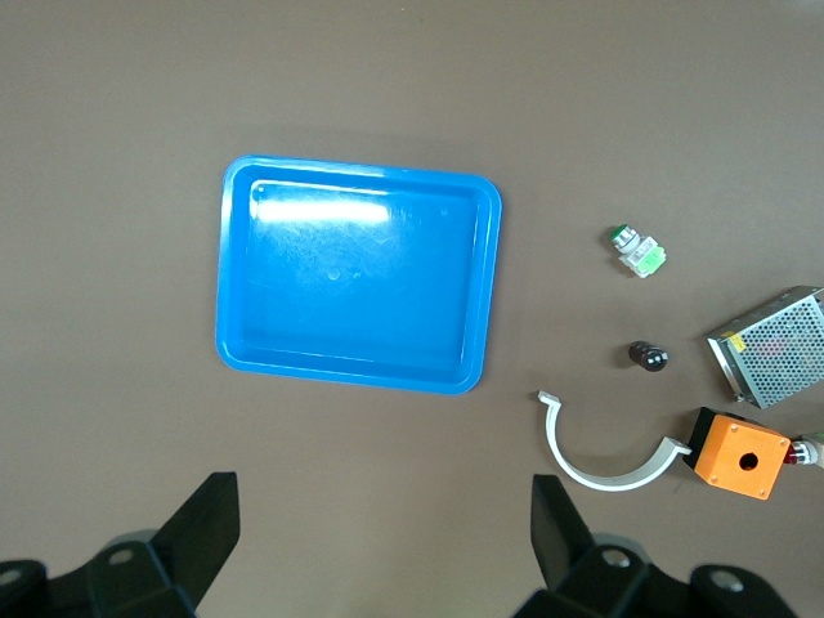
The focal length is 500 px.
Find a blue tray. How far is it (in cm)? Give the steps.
Position in the image: (355, 271)
Endpoints: (219, 260), (490, 287)
Apparent span = √((490 − 219)² + (287 − 260)²) = 272 px
Physical span ≈ 33.2 cm
Distance from the camera = focal length × physical span ÷ apparent span = 500 × 33.2 ÷ 272 = 61.0 cm
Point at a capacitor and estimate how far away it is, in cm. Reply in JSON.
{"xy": [645, 354], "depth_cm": 57.6}
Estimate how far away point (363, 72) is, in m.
0.597
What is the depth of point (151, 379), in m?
0.661
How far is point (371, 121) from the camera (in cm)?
60.4
